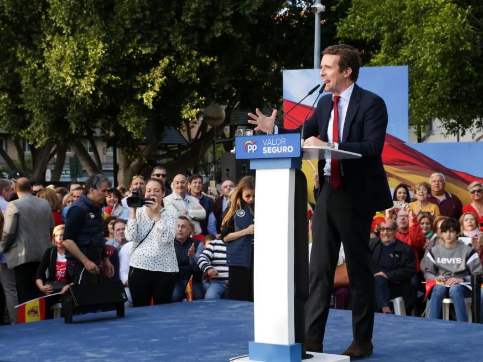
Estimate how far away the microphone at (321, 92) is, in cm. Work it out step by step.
Edges: (325, 84), (302, 142)
True size parallel to the image plane ~ 37.6 cm
Apparent size = sqrt((325 - 302)**2 + (142 - 84)**2) = 62 px
Focal length ~ 840 px
Depth = focal length * true size / apparent size = 840 * 37.6 / 62 = 509.4 cm
